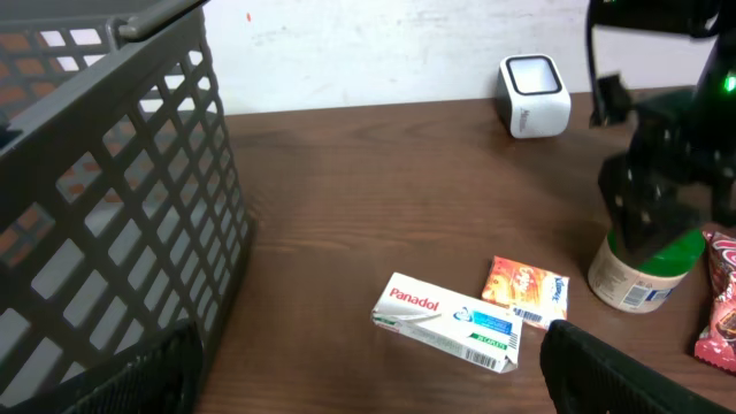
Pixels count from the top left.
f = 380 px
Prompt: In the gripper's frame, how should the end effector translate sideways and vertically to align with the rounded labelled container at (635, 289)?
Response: It's 23.5 cm right and 13.8 cm down in the gripper's frame.

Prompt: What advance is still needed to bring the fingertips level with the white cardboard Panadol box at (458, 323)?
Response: 18.1 cm from the fingertips.

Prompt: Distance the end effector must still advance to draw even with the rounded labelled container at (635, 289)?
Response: 19.3 cm forward.

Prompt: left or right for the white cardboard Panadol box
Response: Right, as far as I can tell.

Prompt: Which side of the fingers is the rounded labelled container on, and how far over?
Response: It's 23.5 cm right.

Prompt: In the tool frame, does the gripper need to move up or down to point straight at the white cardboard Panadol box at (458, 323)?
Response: Shift down.

